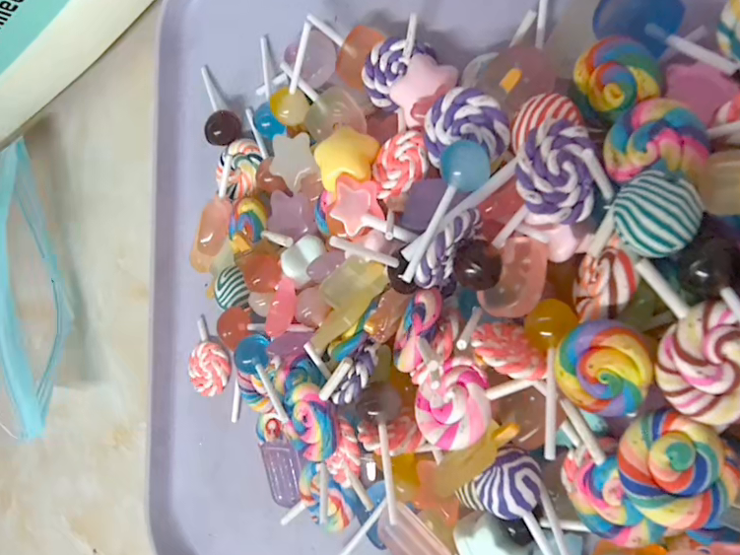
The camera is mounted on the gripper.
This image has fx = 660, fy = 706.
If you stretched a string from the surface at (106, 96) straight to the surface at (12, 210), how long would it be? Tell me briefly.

3.5 inches

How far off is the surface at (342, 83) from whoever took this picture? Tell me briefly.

About 10.6 inches from the camera.

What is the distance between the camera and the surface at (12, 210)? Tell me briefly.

Maybe 15.2 inches.

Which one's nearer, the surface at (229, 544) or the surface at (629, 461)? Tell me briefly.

The surface at (629, 461), I think.

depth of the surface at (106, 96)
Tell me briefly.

I'd say 14.3 inches.

